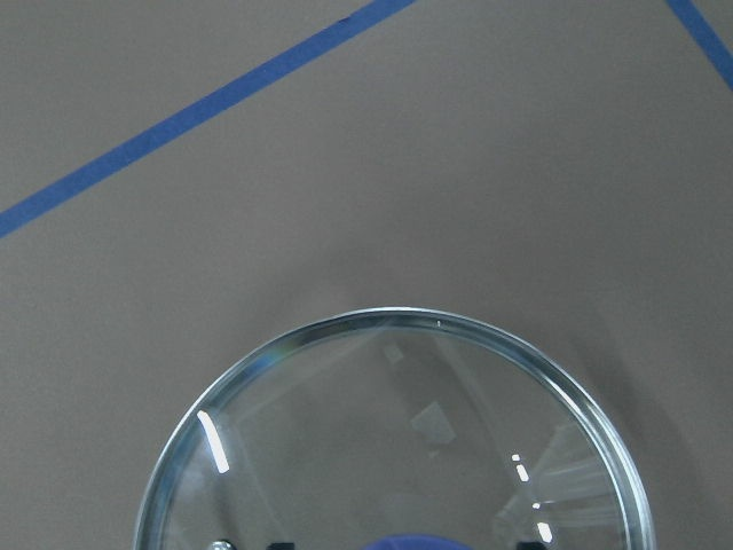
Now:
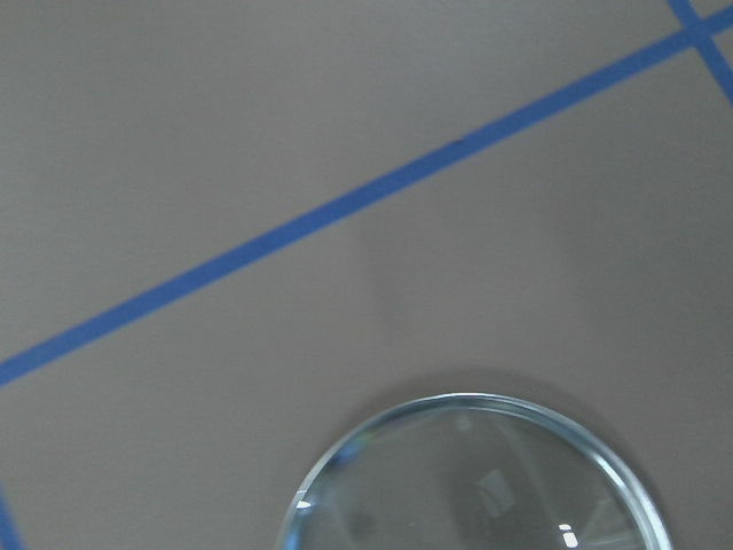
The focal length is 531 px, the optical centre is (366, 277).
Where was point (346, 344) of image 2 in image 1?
[236, 240]
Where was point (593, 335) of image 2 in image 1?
[500, 210]
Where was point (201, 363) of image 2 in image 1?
[81, 273]
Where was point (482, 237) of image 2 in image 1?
[376, 118]
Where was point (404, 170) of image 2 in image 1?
[288, 53]
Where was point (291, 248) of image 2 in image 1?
[171, 144]
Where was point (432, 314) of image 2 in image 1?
[327, 202]
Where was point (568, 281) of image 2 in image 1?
[470, 156]
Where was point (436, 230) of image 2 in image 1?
[326, 114]
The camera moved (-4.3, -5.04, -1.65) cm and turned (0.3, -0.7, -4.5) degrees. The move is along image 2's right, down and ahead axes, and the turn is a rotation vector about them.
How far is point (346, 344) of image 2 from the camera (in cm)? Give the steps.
Match in image 1: (236, 240)
Lens distortion: small
With the camera's turn undone = (236, 240) rotated by (-0.3, 0.7, 4.5) degrees = (246, 233)
Disparity in y = 233 - 344 = -111 px
Pixels from centre = 233 - 277 = -44 px
Depth = (focal length * move down - pixels from centre * move ahead) / disparity = (531 * (-5.04) - (-44) * (-1.65)) / (-111) = (-2676.24 - 72.6) / (-111) = -2748.84 / (-111) = 24.8 cm
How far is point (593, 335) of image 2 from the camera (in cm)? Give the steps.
Match in image 1: (500, 210)
Lens distortion: small
With the camera's turn undone = (500, 210) rotated by (-0.3, 0.7, 4.5) degrees = (512, 224)
Disparity in y = 224 - 335 = -111 px
Pixels from centre = 224 - 277 = -53 px
Depth = (focal length * move down - pixels from centre * move ahead) / disparity = (531 * (-5.04) - (-53) * (-1.65)) / (-111) = (-2676.24 - 87.45) / (-111) = -2763.69 / (-111) = 24.9 cm
